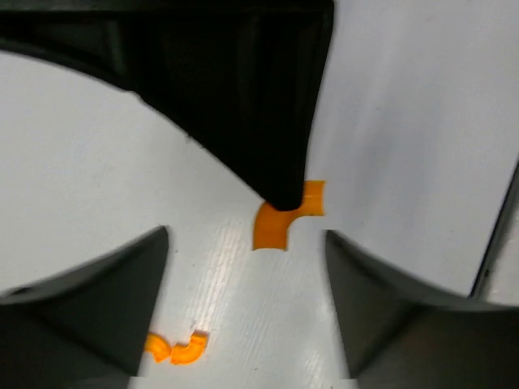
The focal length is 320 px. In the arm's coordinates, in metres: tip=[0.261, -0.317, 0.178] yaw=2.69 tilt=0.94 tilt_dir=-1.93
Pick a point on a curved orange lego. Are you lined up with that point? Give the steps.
Curved orange lego: at (184, 354)
Where the gripper would land if lowered vertically: (274, 223)
Offset right in the image ≈ -0.088 m
Offset up in the image ≈ -0.134 m
Image right, in the arm's axes = (cos(yaw), sin(yaw)) = (cos(2.69), sin(2.69)) = (-0.900, 0.436)
Image up, in the arm's axes = (-sin(yaw), cos(yaw)) = (-0.436, -0.900)
Move = offset right × image right + offset up × image up = -0.088 × (-0.900, 0.436) + (-0.134) × (-0.436, -0.900) = (0.138, 0.082) m
New position = tip + move = (0.261, -0.317) + (0.138, 0.082) = (0.399, -0.235) m
Distance to move = √(0.138² + 0.082²) = 0.161 m
Lined up (within 0.02 m)? 0.161 ≥ 0.02, so no
